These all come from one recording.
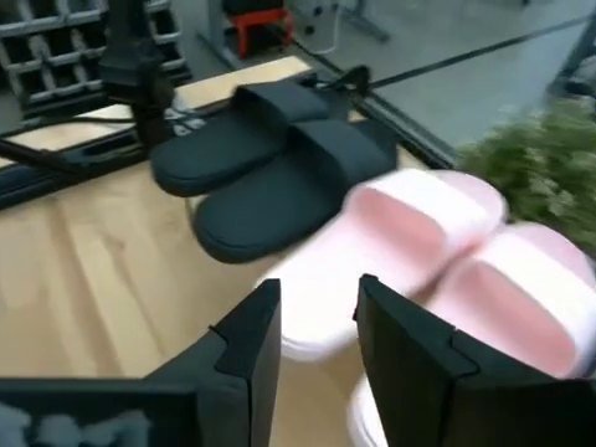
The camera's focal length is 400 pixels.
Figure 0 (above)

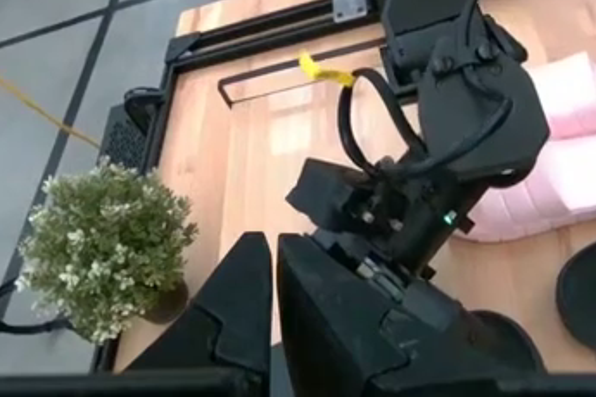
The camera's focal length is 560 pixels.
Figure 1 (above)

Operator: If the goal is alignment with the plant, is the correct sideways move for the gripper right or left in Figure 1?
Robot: left
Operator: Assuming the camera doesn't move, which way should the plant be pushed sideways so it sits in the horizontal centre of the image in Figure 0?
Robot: left
